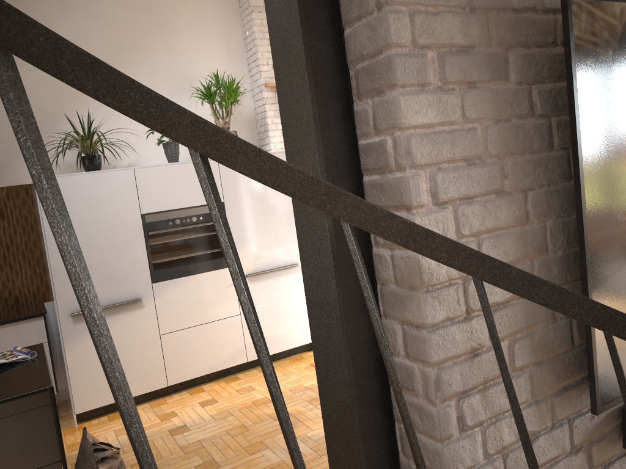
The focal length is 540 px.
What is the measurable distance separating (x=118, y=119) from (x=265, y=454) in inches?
134

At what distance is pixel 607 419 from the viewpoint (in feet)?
3.99

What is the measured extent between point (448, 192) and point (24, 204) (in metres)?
4.77

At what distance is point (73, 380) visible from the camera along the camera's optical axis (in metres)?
4.30

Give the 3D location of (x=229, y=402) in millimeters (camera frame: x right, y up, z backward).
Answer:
(-676, -1547, -4390)

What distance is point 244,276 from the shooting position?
766 millimetres

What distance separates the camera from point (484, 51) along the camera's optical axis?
105 centimetres

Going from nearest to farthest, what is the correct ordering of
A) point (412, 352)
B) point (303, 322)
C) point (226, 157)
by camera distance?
1. point (226, 157)
2. point (412, 352)
3. point (303, 322)

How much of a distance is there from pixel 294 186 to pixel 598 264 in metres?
0.69

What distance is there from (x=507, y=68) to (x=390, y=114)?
296mm

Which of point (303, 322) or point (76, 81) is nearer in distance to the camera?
point (76, 81)

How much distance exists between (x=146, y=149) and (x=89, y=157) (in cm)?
79

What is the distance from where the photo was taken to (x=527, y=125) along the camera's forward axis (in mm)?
1102

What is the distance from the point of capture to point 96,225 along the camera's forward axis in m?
4.39

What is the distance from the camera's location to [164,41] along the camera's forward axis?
545 cm

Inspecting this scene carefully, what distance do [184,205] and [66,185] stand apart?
3.15 feet

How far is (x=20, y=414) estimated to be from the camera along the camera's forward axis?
2.75 m

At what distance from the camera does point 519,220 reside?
109 cm

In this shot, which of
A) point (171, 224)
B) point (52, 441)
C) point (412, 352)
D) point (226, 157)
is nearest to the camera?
point (226, 157)

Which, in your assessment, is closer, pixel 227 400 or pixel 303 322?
pixel 227 400

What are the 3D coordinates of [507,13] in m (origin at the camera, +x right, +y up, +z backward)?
(0.39, 0.40, -1.08)

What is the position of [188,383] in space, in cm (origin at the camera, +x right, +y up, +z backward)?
(-111, -153, -482)

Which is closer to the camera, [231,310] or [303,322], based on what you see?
[231,310]
